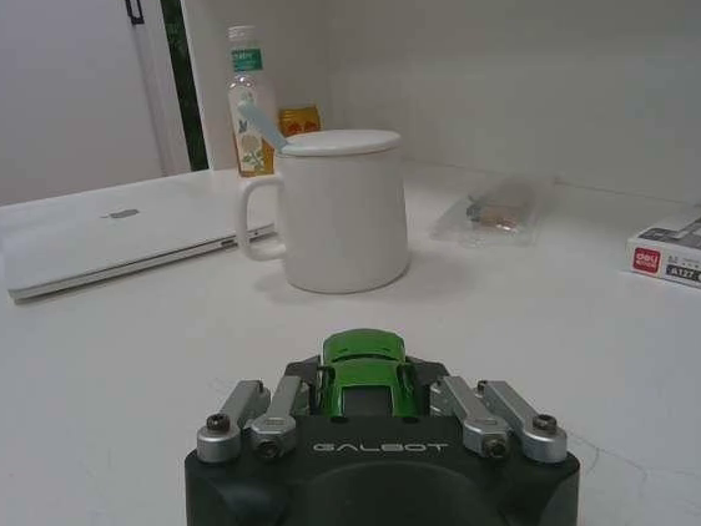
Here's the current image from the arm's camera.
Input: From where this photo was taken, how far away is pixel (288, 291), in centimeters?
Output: ~33.4 cm
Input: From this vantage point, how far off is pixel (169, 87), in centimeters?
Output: ~194.4 cm
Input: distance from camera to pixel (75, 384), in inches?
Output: ~9.7 in
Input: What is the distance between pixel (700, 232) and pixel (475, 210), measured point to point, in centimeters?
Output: ~16.9 cm
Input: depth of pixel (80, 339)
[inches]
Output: ~11.5 in
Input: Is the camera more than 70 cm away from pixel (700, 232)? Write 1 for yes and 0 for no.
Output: 0
